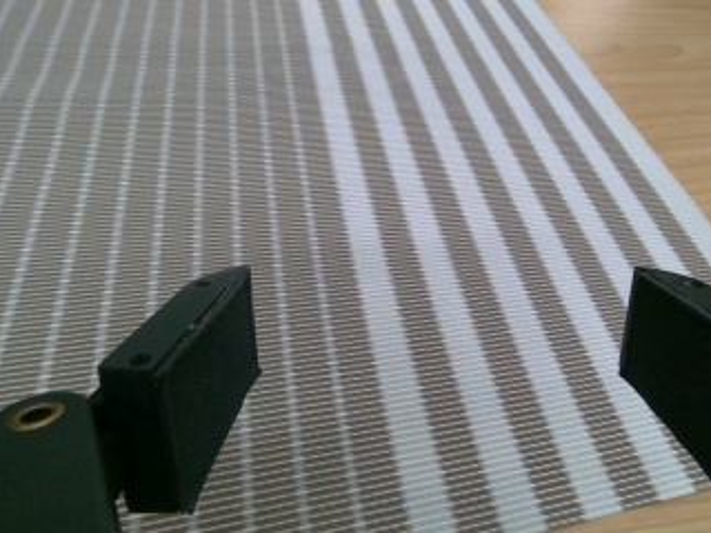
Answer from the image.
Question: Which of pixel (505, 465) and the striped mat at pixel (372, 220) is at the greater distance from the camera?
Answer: the striped mat at pixel (372, 220)

